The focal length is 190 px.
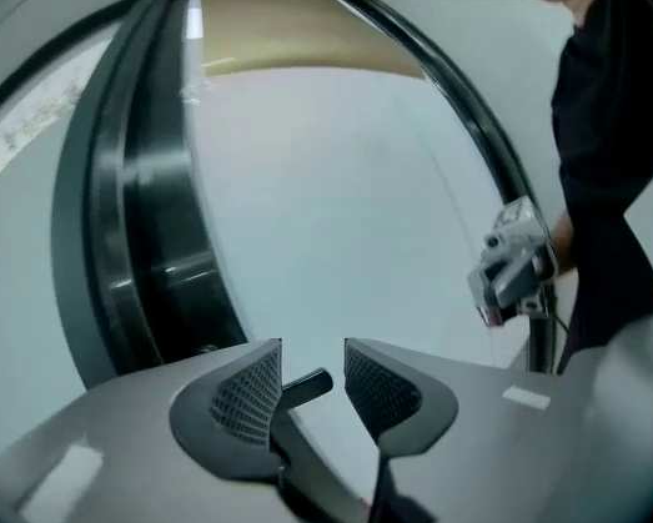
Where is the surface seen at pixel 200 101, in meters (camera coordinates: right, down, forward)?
(-0.188, -0.244, 0.195)

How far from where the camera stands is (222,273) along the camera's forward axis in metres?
0.193

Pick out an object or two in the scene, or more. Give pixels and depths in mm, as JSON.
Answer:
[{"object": "black handle", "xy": [309, 383], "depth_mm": 214}]

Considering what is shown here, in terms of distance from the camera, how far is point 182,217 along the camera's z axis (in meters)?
0.175

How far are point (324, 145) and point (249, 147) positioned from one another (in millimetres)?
108

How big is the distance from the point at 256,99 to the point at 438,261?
1.307 ft

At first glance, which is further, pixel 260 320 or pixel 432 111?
pixel 432 111

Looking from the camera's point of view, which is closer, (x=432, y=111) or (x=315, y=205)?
(x=315, y=205)

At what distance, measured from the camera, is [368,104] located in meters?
0.289

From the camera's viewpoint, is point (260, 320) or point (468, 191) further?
point (468, 191)

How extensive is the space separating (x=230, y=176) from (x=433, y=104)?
51.7 centimetres

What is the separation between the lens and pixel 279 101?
0.235 metres

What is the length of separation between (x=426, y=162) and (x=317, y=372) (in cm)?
39.6

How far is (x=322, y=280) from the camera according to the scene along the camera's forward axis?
0.233 meters

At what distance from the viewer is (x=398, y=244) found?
0.275 m

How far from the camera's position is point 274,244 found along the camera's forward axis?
0.217 m

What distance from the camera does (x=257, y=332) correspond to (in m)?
0.201

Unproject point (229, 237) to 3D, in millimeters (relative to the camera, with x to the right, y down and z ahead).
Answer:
(-112, -27, 200)
